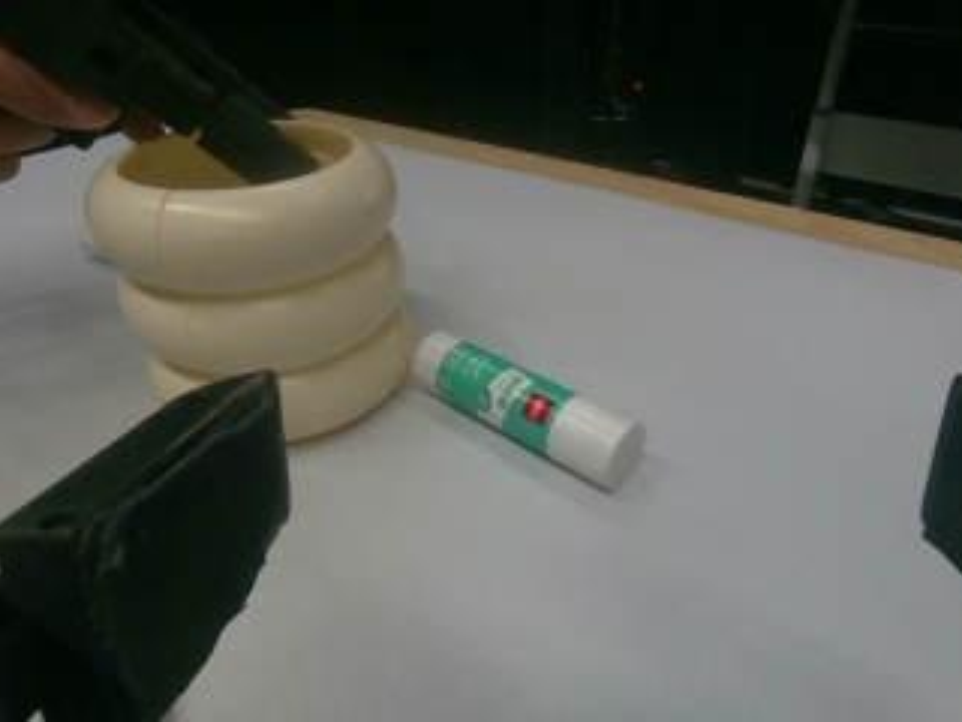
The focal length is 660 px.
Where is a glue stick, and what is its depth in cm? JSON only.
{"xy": [545, 416], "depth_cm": 23.3}
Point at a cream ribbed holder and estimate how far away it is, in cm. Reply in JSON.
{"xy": [260, 266], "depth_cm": 20.1}
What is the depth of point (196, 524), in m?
0.07
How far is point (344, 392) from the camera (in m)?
0.24
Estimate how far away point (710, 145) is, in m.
1.92
